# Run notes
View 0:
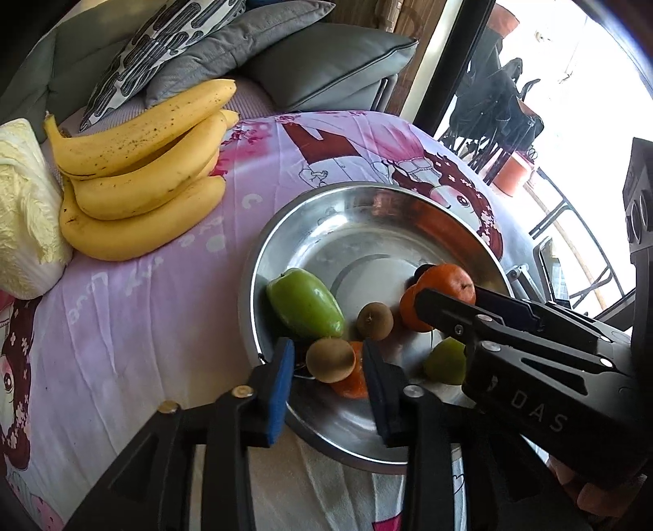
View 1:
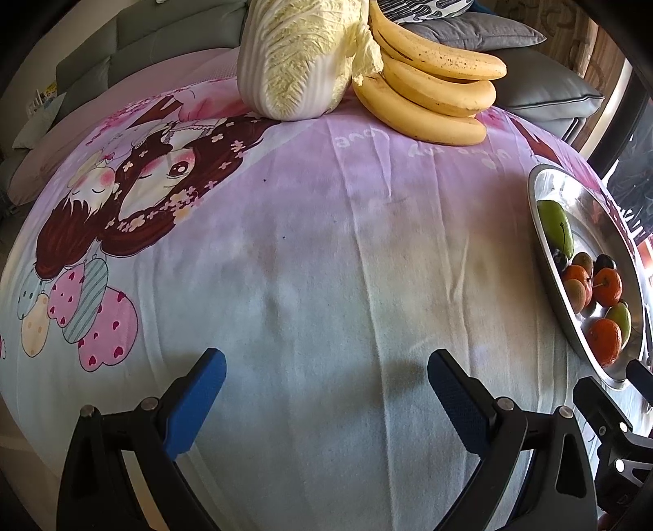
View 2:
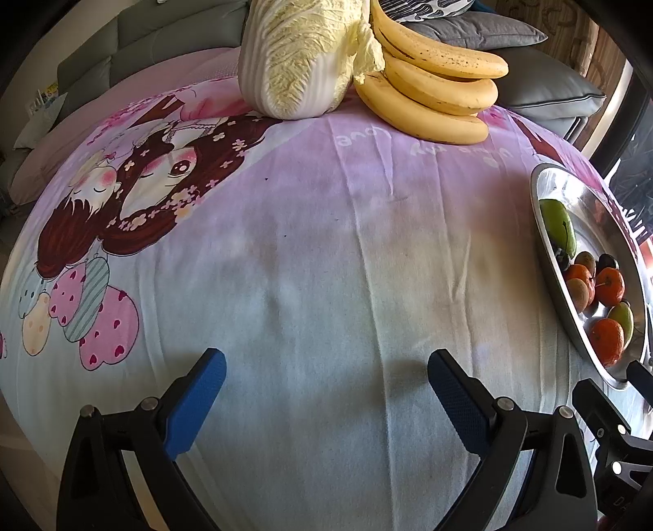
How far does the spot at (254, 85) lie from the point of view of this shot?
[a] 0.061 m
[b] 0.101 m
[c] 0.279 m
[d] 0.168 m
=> [d] 0.168 m
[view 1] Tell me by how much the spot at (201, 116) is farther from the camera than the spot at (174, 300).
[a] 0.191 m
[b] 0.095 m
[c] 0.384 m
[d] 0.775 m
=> [b] 0.095 m
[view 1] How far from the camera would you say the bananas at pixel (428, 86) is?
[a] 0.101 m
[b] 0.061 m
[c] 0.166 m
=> [c] 0.166 m
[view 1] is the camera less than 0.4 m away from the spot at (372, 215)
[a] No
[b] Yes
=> [b] Yes
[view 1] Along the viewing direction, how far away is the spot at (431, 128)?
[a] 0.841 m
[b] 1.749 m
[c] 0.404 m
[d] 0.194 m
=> [d] 0.194 m
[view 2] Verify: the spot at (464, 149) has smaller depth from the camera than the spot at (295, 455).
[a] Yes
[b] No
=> [b] No
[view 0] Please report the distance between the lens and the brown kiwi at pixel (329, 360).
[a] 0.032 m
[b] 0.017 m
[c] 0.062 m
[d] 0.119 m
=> [d] 0.119 m
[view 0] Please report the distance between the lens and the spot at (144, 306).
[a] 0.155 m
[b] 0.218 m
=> [a] 0.155 m
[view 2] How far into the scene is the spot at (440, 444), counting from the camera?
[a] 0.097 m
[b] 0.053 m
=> [a] 0.097 m
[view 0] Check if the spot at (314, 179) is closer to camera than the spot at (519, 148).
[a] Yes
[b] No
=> [a] Yes
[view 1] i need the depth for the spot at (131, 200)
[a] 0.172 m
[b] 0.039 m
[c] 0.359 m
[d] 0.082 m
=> [a] 0.172 m
